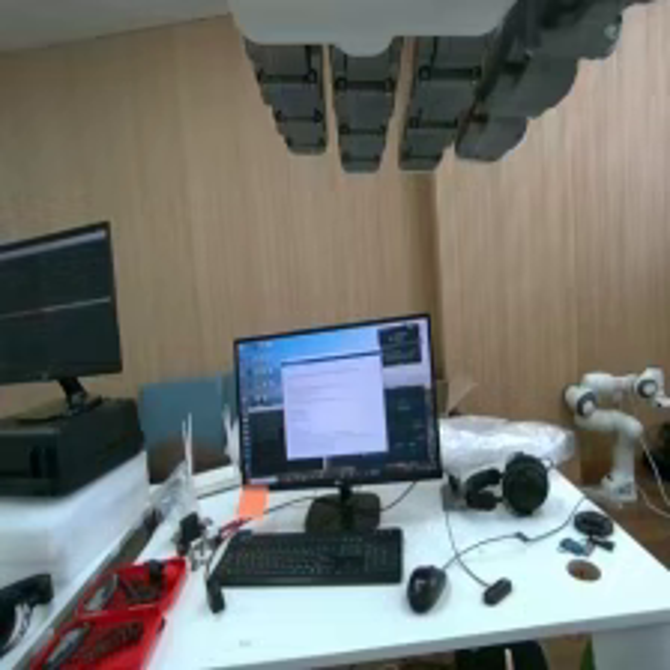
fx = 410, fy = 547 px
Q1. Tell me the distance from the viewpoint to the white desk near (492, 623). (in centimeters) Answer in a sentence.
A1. The z-distance from the camera to the white desk near (492, 623) is 73.4 cm.

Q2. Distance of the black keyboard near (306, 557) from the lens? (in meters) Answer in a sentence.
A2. The black keyboard near (306, 557) sits 0.949 m from the camera.

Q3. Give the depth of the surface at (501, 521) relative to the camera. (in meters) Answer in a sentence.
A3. Looking through the camera, the surface at (501, 521) is about 1.000 m away.

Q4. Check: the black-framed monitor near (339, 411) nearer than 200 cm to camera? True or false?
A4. true

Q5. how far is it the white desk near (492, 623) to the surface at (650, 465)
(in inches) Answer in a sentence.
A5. As the crow flies, the white desk near (492, 623) to the surface at (650, 465) is 106.7 in.

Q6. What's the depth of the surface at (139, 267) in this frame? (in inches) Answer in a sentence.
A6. The range from the camera to the surface at (139, 267) is 110.5 in.

